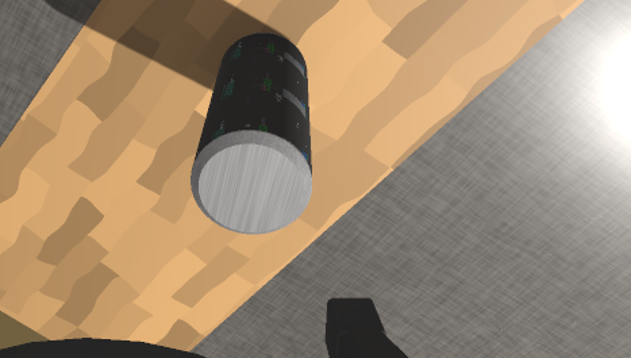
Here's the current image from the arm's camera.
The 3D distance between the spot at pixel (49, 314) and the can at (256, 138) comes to 318 mm.
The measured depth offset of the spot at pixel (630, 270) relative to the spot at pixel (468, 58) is 86 mm.
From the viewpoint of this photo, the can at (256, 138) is 263 mm away.
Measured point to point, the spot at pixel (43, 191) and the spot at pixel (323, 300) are 219 mm apart.
